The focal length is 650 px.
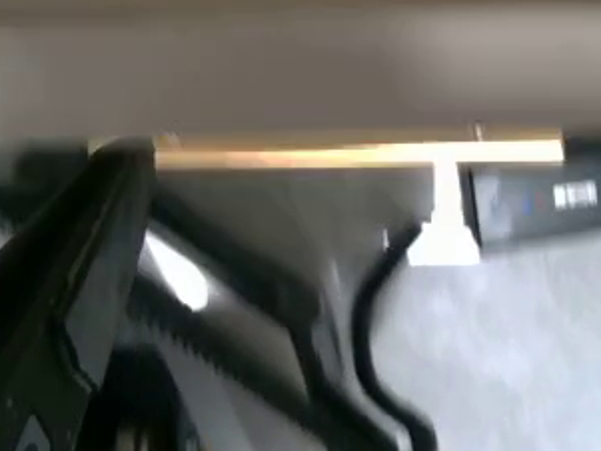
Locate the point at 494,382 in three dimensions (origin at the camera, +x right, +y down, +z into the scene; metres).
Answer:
(0.230, 0.186, 0.777)

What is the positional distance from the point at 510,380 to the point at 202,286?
18.25 inches

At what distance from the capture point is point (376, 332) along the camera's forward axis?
75.6 centimetres

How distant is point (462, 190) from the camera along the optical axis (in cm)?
64.2

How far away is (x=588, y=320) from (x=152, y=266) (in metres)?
0.511

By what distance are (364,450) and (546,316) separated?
1.038 feet

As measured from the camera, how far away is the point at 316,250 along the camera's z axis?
0.713m

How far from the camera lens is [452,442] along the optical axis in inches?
32.21

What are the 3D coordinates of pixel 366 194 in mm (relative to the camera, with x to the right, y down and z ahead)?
(68, -33, 677)

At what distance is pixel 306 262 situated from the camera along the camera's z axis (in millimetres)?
722

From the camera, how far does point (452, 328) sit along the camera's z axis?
2.447 ft

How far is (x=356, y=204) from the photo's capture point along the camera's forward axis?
0.684m

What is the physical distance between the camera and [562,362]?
756 millimetres

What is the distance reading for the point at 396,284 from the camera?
0.724m

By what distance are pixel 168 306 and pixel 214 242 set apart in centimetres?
5.3

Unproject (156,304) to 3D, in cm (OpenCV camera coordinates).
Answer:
(-9.7, 5.3, 45.9)

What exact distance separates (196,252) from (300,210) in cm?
23.9

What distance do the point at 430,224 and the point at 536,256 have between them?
0.125 meters
